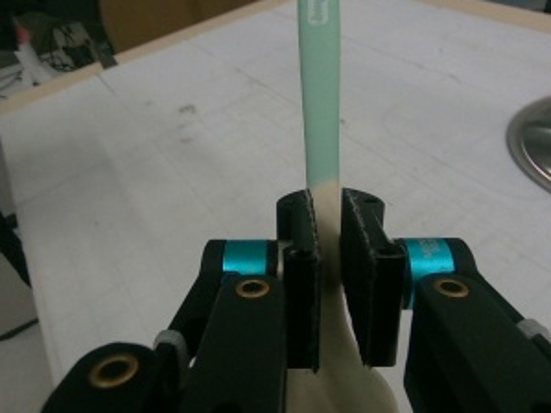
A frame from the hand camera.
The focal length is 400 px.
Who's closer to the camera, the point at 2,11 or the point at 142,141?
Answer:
the point at 2,11
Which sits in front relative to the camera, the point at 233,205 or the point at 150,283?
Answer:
the point at 150,283
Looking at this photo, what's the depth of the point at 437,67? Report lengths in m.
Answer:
about 0.380 m
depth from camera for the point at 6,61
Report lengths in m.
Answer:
about 2.200 m
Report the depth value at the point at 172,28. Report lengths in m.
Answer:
about 1.824 m
